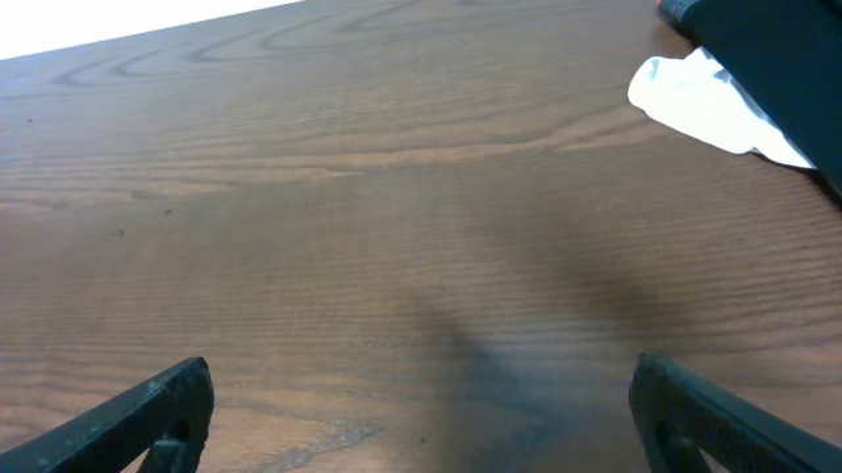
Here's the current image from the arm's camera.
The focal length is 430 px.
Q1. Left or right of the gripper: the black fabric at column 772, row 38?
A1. right

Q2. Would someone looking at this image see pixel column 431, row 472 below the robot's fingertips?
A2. yes

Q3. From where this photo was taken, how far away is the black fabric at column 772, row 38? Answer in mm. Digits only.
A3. 278

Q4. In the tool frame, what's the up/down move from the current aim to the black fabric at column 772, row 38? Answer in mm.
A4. 73 up

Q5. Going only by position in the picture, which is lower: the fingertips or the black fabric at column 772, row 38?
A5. the fingertips

